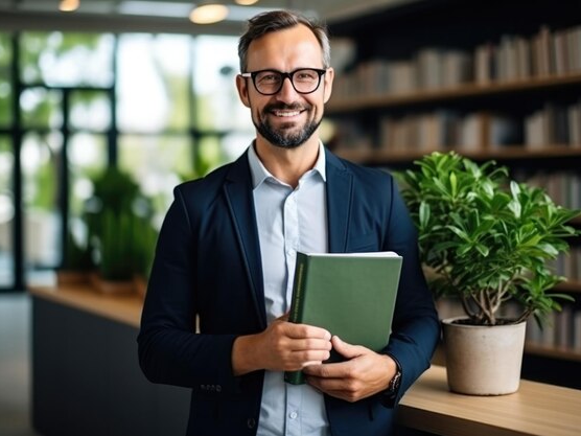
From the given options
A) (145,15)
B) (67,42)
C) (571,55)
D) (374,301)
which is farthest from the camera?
(67,42)

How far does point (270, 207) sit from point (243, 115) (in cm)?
1220

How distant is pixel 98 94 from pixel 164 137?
3.77 feet

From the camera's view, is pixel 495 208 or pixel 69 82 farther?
pixel 69 82

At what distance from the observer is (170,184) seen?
14.0 m

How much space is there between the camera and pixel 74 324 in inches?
196

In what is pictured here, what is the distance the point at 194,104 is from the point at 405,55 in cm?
625

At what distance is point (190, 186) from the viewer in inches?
83.6

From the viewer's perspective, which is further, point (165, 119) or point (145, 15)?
point (165, 119)

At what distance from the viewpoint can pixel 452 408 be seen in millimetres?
2168

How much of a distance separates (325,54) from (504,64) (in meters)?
4.85

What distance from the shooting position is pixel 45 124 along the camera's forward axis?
13.5 metres

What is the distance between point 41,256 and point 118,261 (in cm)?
903

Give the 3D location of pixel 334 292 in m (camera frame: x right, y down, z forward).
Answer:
(0.09, 0.15, 1.87)

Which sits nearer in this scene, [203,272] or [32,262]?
[203,272]

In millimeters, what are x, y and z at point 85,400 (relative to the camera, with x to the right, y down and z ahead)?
(-1086, 967, 4852)

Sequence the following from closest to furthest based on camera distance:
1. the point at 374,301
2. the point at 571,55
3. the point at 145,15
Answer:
1. the point at 374,301
2. the point at 571,55
3. the point at 145,15

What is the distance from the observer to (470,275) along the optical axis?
2254 mm

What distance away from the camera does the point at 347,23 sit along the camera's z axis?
823cm

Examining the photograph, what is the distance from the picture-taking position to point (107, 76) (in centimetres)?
1363

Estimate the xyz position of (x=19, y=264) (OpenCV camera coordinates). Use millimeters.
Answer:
(-4021, 682, 13602)

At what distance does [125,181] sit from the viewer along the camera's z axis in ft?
18.9

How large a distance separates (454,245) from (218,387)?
662mm
